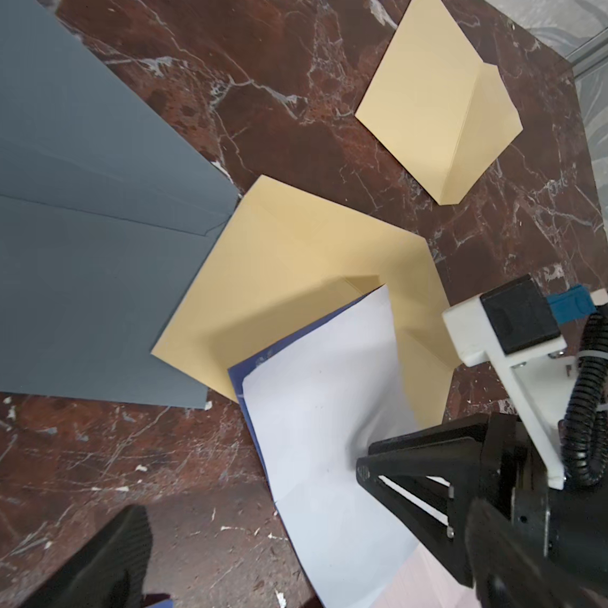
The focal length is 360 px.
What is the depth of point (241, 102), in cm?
24.4
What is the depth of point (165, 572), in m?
0.18
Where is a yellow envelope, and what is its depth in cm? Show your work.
Position in the image: (437, 110)
Endpoints: (387, 47), (494, 159)
Size in the image = √((494 - 387)² + (159 - 47)²) = 155 px
Actual size ≈ 14.2 cm
Distance from the camera = focal length · actual size / size in the image = 360 · 14.2 / 155 = 33.0 cm
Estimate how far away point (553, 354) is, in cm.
17.0
